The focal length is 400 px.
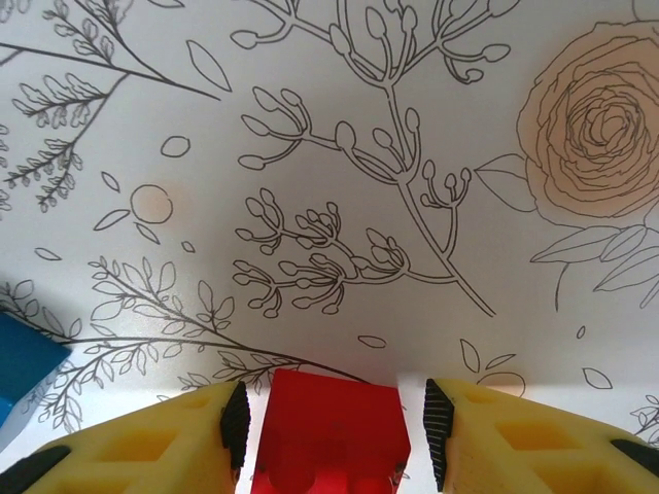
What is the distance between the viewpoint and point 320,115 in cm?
8.0

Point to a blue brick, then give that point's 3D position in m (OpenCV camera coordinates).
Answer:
(23,360), at (-0.069, 0.026, 0.089)

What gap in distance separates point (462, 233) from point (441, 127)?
2.3 centimetres

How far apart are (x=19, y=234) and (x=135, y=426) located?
53mm

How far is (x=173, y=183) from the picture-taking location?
0.085m

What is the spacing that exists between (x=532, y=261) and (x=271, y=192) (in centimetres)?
6.0

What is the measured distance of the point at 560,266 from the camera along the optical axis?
0.297ft

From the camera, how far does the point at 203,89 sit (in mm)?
79

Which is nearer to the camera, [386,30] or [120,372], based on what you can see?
[386,30]

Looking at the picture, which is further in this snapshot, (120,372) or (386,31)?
(120,372)

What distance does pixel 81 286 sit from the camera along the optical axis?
93 millimetres

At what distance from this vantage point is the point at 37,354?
0.092 meters

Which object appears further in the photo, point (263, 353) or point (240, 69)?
point (263, 353)

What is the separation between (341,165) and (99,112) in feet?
0.164

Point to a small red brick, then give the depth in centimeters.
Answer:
[332, 437], 8.5 centimeters

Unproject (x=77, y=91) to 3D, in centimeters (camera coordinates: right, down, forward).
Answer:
(-5.1, -3.1, 7.9)

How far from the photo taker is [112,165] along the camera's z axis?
0.084 m

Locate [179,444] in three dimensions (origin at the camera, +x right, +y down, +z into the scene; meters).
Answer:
(-0.025, 0.032, 0.064)

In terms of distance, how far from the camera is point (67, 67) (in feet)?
0.254
